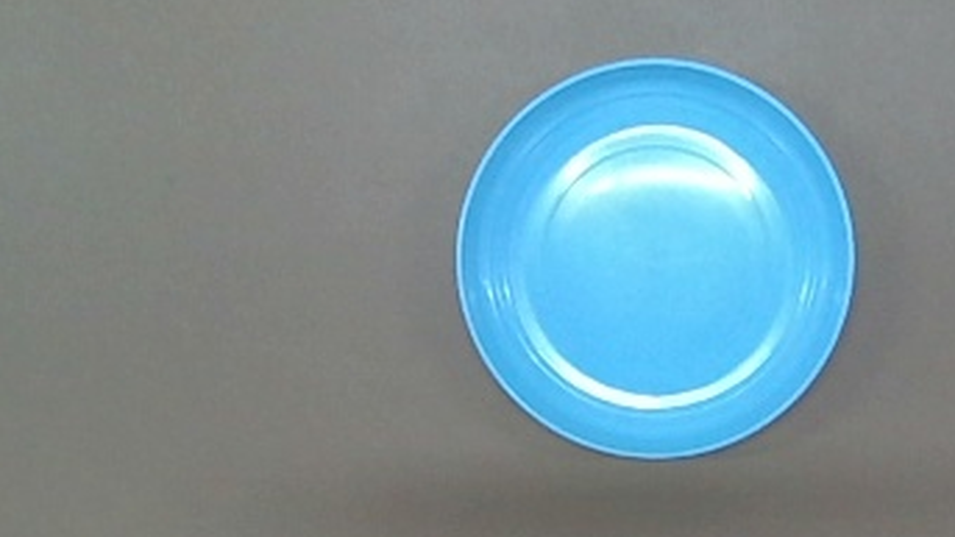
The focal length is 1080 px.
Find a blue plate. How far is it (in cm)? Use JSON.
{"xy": [661, 257], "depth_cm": 55.3}
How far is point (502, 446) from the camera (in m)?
0.57
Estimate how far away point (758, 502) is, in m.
0.57
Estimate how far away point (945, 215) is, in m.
0.55
